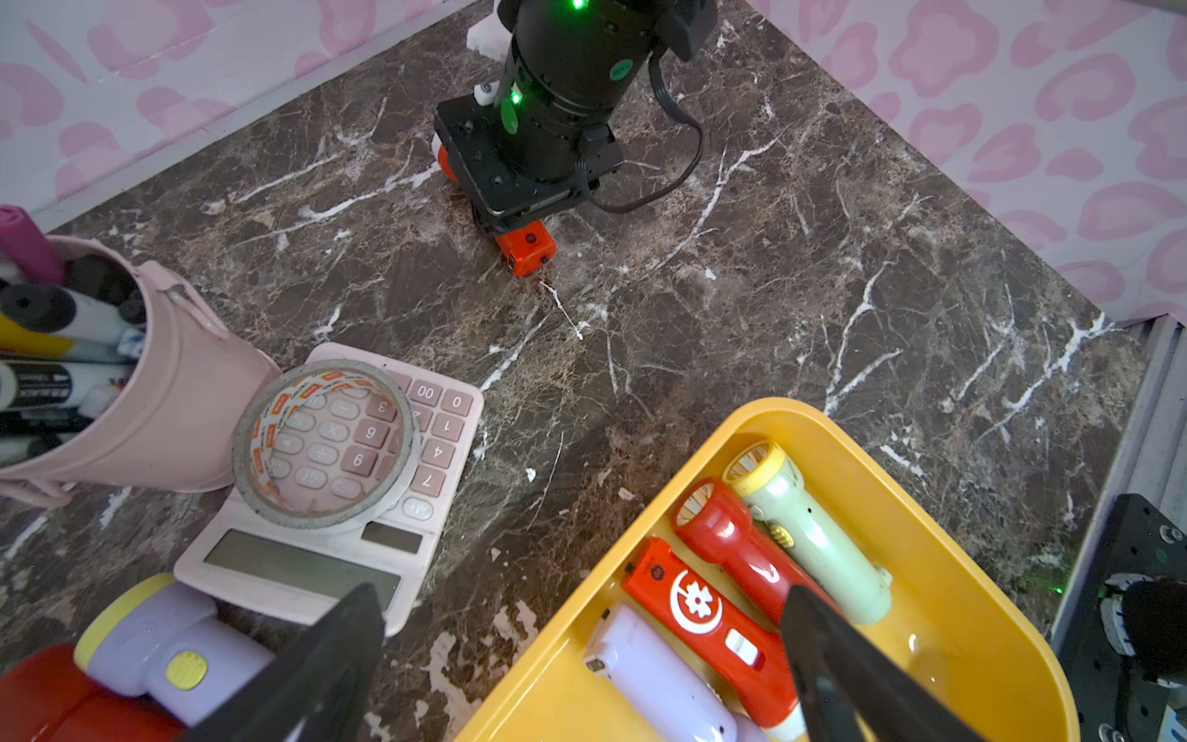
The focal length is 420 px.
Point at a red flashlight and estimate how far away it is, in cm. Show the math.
Location: (674, 593)
Opposite edges: (703, 658), (746, 616)
Span in the image = √((746 - 703)² + (658 - 616)²) = 60 px
Real span ≈ 3.4 cm
Distance = focal length × real span / span in the image = 420 × 3.4 / 60 = 23.8 cm
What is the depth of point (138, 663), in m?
0.20
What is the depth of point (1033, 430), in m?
0.36
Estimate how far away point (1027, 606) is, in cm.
31.4
